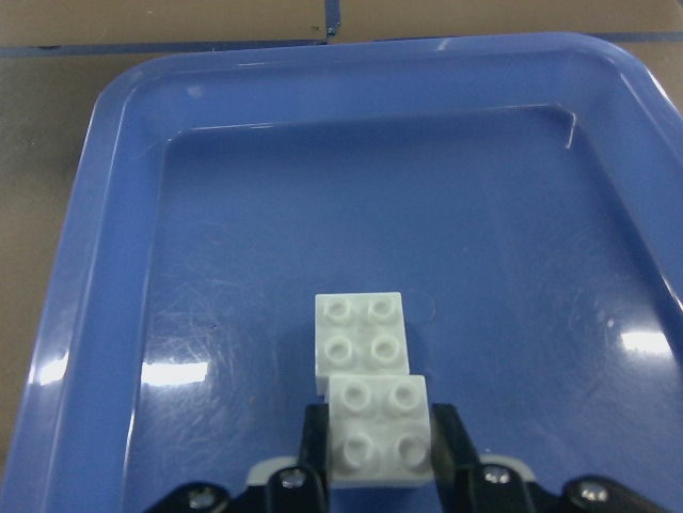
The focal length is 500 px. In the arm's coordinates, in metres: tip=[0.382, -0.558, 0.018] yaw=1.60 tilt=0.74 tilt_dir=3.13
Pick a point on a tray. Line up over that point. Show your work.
Tray: pixel (492, 179)
Spot straight below the gripper: (380, 435)
Error right in the picture: about 0.063 m
Error up in the picture: about 0.125 m
Picture right, in the arm's axes = (cos(yaw), sin(yaw)) = (cos(1.60), sin(1.60)) = (-0.029, 1.000)
Picture up, in the arm's axes = (-sin(yaw), cos(yaw)) = (-1.000, -0.029)
Move = error right * picture right + error up * picture up = 0.063 * (-0.029, 1.000) + 0.125 * (-1.000, -0.029) = (-0.127, 0.059) m
Target = tip + move = (0.382, -0.558) + (-0.127, 0.059) = (0.255, -0.499) m
Distance to move = sqrt((-0.127)^2 + 0.059^2) = 0.140 m
Lined up to begin with (within 0.02 m)? 0.140 >= 0.02, so no
